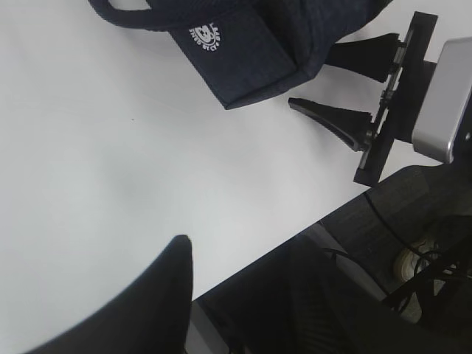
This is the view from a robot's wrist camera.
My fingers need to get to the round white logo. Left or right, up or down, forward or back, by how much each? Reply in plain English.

2.9 centimeters left, 6.4 centimeters up and 20.2 centimeters forward to reach the round white logo.

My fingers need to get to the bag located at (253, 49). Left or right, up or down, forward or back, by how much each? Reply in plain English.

0.8 centimeters right, 5.7 centimeters up and 16.9 centimeters forward to reach the bag.

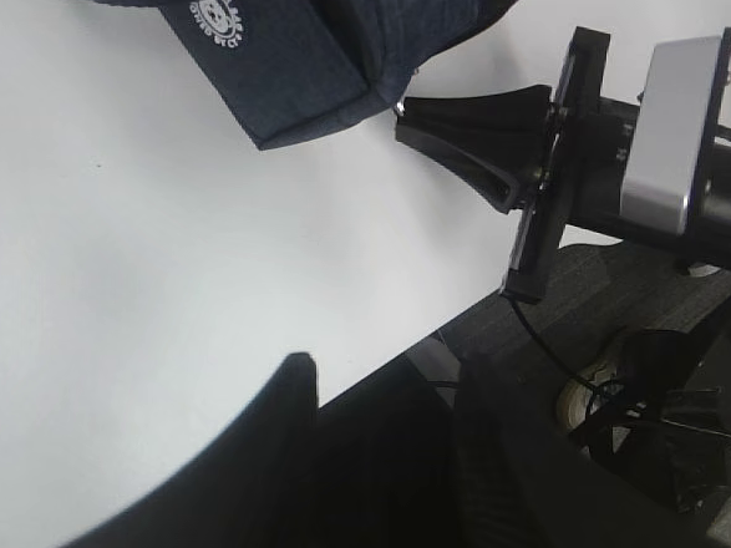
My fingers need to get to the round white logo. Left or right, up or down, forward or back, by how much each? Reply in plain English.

7.6 centimeters left, 6.5 centimeters up and 19.2 centimeters forward to reach the round white logo.

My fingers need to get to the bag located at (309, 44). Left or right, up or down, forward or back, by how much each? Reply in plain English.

3.1 centimeters left, 5.6 centimeters up and 15.6 centimeters forward to reach the bag.

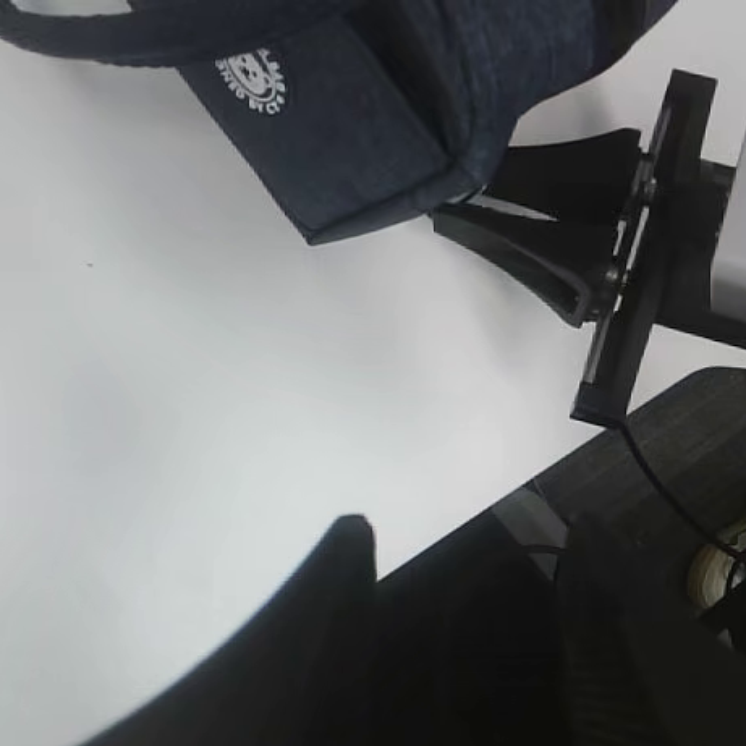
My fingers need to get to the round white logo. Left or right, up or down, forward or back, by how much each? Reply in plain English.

7.5 centimeters left, 6.6 centimeters up and 19.4 centimeters forward to reach the round white logo.

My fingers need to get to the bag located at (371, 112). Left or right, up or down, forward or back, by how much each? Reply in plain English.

3.1 centimeters left, 5.6 centimeters up and 15.8 centimeters forward to reach the bag.

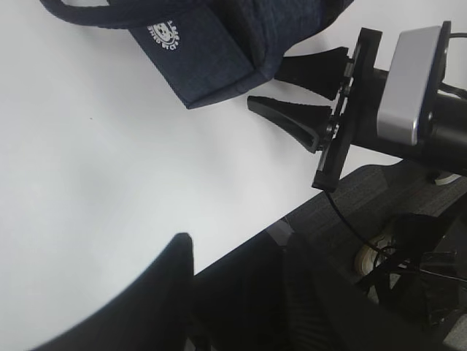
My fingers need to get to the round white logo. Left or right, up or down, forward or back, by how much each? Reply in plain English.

5.8 centimeters left, 6.7 centimeters up and 19.6 centimeters forward to reach the round white logo.

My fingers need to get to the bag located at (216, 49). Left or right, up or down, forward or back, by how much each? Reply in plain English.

1.6 centimeters left, 5.7 centimeters up and 16.1 centimeters forward to reach the bag.

